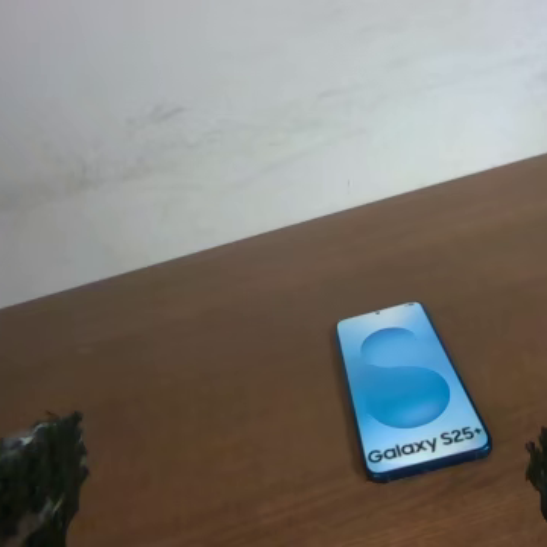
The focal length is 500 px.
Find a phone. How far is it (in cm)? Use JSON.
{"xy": [424, 433], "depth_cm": 29.9}
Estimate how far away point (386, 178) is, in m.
0.634
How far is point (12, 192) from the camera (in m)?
0.567
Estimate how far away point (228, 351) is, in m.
0.432
